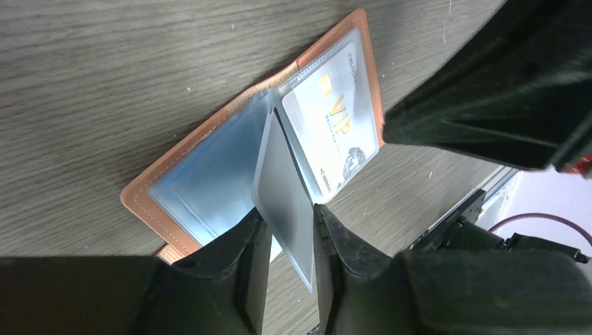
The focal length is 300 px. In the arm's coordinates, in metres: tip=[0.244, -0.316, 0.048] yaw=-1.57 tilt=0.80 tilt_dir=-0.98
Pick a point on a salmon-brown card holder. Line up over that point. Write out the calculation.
Salmon-brown card holder: at (188, 195)
Spot straight below the gripper: (291, 205)
Error right in the picture ≈ -0.039 m
Error up in the picture ≈ 0.007 m
Picture right, in the arm's axes = (cos(yaw), sin(yaw)) = (cos(-1.57), sin(-1.57)) = (0.001, -1.000)
Picture up, in the arm's axes = (-sin(yaw), cos(yaw)) = (1.000, 0.001)
Move = error right × picture right + error up × picture up = -0.039 × (0.001, -1.000) + 0.007 × (1.000, 0.001) = (0.007, 0.039) m
Target = tip + move = (0.244, -0.316) + (0.007, 0.039) = (0.251, -0.277) m
Distance to move = √(0.007² + 0.039²) = 0.040 m
Lined up already (within 0.02 m)? 0.040 ≥ 0.02, so no
